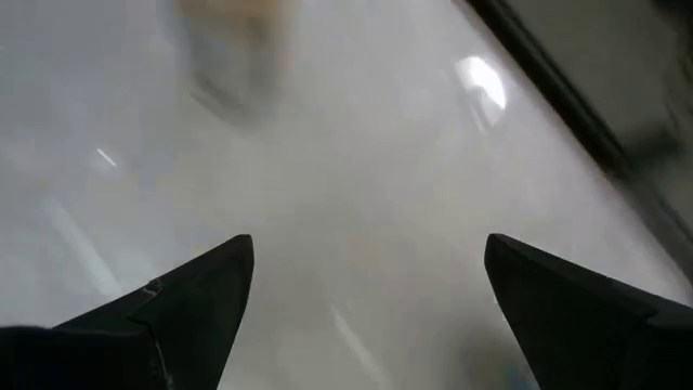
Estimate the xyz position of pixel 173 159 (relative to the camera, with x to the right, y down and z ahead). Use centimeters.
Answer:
(-11.4, -2.3, 23.2)

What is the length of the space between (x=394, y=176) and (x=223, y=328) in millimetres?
209

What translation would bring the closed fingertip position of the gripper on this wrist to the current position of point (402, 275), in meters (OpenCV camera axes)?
(0.031, 0.042, 0.151)

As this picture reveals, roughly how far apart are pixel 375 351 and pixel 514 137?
225mm

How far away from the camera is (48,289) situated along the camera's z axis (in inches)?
7.76

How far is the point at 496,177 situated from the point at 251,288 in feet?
0.725

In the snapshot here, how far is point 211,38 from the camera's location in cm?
25.9

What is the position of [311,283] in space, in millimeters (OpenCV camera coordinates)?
(-24, 61, 240)

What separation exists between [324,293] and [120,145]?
0.165 m

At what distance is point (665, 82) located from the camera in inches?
14.57

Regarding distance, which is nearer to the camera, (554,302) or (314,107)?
(554,302)

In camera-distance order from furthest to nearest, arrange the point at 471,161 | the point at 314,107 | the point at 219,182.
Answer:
the point at 471,161 → the point at 314,107 → the point at 219,182

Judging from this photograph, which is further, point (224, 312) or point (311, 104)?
point (311, 104)

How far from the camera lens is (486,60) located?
333mm

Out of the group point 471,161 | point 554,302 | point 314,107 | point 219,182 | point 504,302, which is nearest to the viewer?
point 554,302

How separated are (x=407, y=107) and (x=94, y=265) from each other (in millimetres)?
248

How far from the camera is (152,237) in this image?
21.8 centimetres

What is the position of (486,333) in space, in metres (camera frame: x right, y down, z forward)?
(0.109, 0.107, 0.268)

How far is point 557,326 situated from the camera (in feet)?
0.252

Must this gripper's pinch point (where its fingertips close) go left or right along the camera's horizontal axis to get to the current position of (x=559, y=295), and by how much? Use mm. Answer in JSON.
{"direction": "right", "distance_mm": 36}

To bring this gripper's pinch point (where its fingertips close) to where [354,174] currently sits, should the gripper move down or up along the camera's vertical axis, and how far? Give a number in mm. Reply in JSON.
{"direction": "up", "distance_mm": 33}

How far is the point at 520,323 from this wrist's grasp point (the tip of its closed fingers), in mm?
42

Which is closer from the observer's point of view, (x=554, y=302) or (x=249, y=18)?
(x=554, y=302)

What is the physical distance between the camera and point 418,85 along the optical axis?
0.303 metres

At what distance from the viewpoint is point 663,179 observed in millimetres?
335

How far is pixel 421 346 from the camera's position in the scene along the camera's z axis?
0.252m

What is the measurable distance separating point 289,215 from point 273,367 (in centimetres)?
9.9
